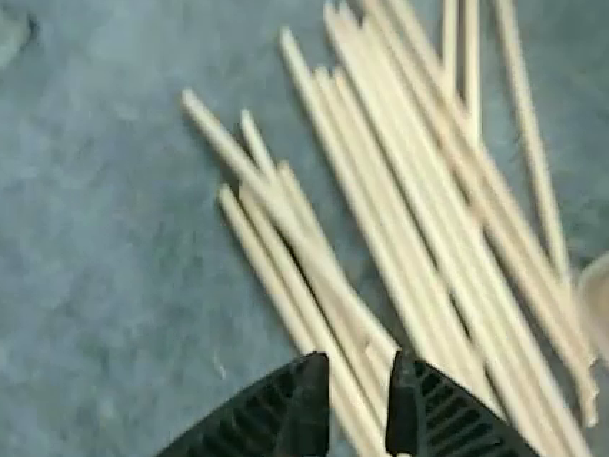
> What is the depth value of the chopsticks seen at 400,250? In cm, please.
22.2 centimetres
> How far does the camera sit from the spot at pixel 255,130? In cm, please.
24.2 centimetres
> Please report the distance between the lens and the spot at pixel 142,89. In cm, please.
25.0 centimetres
